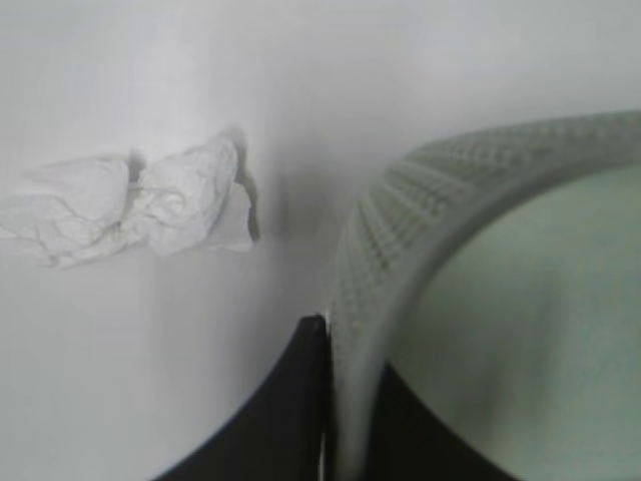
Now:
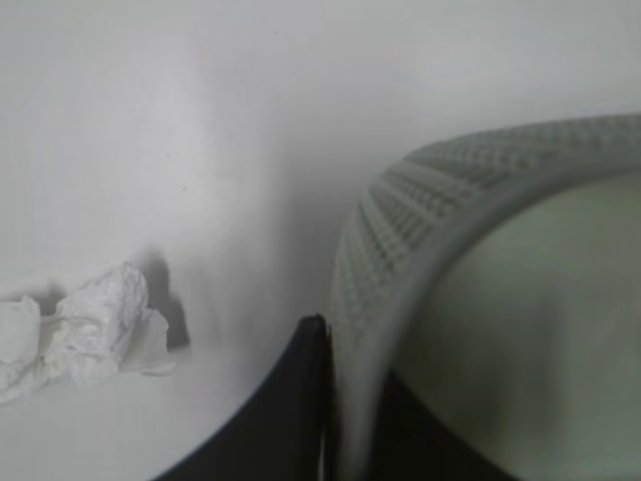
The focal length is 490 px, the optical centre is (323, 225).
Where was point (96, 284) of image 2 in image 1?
[184, 154]
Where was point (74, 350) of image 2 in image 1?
[154, 218]
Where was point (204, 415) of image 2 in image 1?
[264, 302]
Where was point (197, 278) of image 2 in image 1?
[274, 166]
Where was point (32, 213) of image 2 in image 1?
[121, 78]
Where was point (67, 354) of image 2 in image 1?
[146, 222]
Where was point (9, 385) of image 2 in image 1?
[91, 242]
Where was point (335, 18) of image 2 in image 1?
out of view
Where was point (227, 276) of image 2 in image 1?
[303, 168]
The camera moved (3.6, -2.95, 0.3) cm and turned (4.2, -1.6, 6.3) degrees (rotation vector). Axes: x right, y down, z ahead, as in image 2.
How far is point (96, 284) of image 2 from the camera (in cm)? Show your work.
Match in image 1: (184, 154)
Lens distortion: small
Corrected for the turn = (184, 154) rotated by (-4.2, 1.6, -6.3) degrees = (195, 205)
Shift in x = 195 - 96 = 99 px
Pixels from centre = 195 - 323 = -128 px
Depth = (focal length * move right - pixels from centre * move ahead) / shift = (490 * 3.6 - (-128) * 0.3) / 99 = (1764 - (-38.4)) / 99 = 1802.4 / 99 = 18.2 cm
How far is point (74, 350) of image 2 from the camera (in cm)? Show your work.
Match in image 1: (154, 218)
Lens distortion: small
Corrected for the turn = (154, 218) rotated by (-4.2, 1.6, -6.3) degrees = (171, 272)
Shift in x = 171 - 74 = 97 px
Pixels from centre = 171 - 323 = -152 px
Depth = (focal length * move right - pixels from centre * move ahead) / shift = (490 * 3.6 - (-152) * 0.3) / 97 = (1764 - (-45.6)) / 97 = 1809.6 / 97 = 18.7 cm
